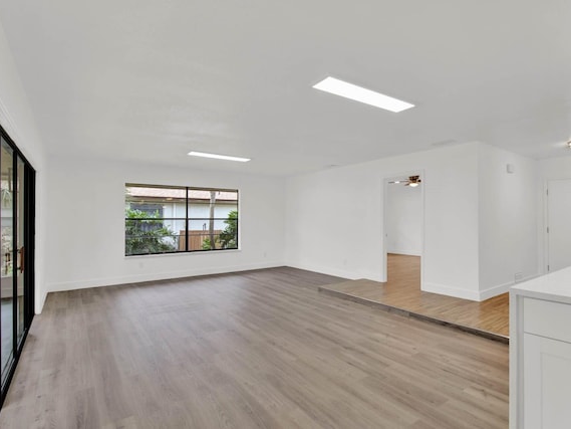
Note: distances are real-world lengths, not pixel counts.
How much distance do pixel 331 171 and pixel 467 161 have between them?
3056 mm

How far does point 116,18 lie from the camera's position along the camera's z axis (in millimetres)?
1858

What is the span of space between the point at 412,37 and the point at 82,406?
334 centimetres

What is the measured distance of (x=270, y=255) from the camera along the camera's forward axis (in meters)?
8.45

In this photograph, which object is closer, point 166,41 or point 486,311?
point 166,41

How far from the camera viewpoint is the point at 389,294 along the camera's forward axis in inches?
196

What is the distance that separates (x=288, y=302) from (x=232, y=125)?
277 centimetres

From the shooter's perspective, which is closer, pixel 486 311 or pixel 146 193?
pixel 486 311

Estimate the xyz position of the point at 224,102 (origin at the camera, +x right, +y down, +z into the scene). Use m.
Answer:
(-0.60, -1.10, 3.16)

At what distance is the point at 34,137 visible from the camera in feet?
12.6

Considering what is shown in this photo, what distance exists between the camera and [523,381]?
56.1 inches

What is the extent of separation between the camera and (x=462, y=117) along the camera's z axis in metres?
3.45

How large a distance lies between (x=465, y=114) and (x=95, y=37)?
339 cm

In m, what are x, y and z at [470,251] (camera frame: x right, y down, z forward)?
(2.73, 0.55, 4.57)

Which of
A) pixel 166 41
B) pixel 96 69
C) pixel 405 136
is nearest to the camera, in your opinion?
pixel 166 41

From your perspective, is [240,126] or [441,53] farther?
[240,126]

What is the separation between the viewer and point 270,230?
8.46m

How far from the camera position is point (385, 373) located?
8.69ft

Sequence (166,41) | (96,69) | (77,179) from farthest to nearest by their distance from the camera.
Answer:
(77,179) > (96,69) > (166,41)

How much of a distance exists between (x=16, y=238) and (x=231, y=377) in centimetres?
236

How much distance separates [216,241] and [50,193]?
11.0ft

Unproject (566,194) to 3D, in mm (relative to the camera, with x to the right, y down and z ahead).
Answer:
(5059, -361, 5486)

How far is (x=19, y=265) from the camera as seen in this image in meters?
3.44
